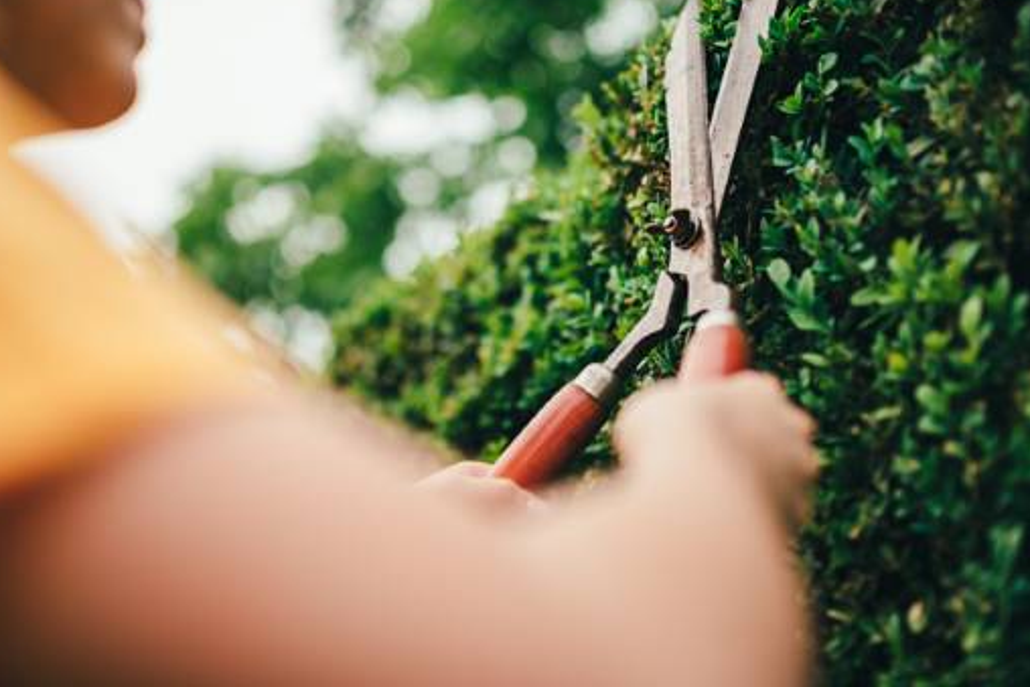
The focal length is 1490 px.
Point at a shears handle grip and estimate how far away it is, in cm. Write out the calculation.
Position in the image: (552, 438)
Endpoints: (497, 477), (595, 398)
Span in pixels = sqrt((595 - 497)^2 + (477 - 398)^2) = 126 px
True span: about 8.3 cm
Distance from the camera = focal length * true span / span in pixels = 1490 * 8.3 / 126 = 98.2 cm
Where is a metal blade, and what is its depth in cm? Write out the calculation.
Position in the image: (694, 167)
Endpoints: (686, 5), (702, 309)
Span in pixels = sqrt((702 - 686)^2 + (309 - 5)^2) = 304 px
True span: about 21.4 cm
Distance from the camera = focal length * true span / span in pixels = 1490 * 21.4 / 304 = 104.9 cm
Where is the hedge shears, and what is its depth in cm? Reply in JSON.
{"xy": [684, 232], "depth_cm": 101.3}
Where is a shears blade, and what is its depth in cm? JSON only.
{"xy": [743, 63], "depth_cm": 106.1}
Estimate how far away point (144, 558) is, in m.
0.578
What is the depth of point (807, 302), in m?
0.962
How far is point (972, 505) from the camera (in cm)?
85.5
